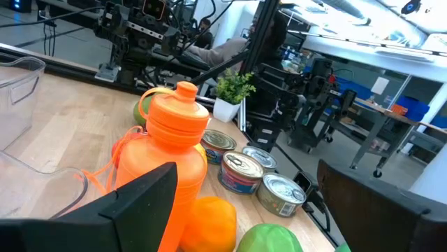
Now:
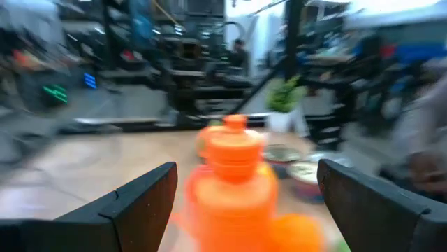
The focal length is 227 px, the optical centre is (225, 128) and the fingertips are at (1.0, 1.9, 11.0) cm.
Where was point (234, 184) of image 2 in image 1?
[168, 153]
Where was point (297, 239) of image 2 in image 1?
[215, 221]
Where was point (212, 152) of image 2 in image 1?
[154, 115]
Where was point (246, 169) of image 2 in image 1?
[186, 140]
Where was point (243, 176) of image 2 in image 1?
[180, 147]
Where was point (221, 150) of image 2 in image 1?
[165, 114]
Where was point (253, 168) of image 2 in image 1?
[193, 142]
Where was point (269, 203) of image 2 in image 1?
[198, 181]
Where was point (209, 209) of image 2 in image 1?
[135, 174]
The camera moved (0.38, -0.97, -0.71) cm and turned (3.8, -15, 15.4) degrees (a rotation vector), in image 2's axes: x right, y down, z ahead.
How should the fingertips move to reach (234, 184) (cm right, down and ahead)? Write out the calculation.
Match in image 1: (168, 153)
Lens distortion: small, but the point shifts too little to triangulate reliably
Depth by eye ≈ 18.8 cm
Right of the camera = (x − centre x) × depth ÷ focal length = (234 − 225) × 18.8 ÷ 227 = 0.7 cm
Down from the camera = (y − centre y) × depth ÷ focal length = (184 − 128) × 18.8 ÷ 227 = 4.6 cm
Offset = (right, down, depth) − fingertips = (0.7, 4.6, 18.8) − (1.0, 1.9, 11.0) = (-0.3, 2.7, 7.8) cm
Between the fingers? no
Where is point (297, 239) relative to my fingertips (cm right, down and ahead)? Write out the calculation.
Match in image 1: (215, 221)
Lens distortion: small
Without the rotation = (215, 221) rotated by (-3.8, 15, -15.4) degrees = (305, 234)
Parallax in x = 305 − 297 = 8 px, too small to triangulate
Depth by eye ≈ 22.8 cm
Right of the camera ≈ 7.3 cm
Down from the camera ≈ 11.3 cm
Offset = (right, down, depth) − fingertips = (7.3, 11.3, 22.8) − (1.0, 1.9, 11.0) = (6.3, 9.4, 11.8) cm
Between the fingers? no
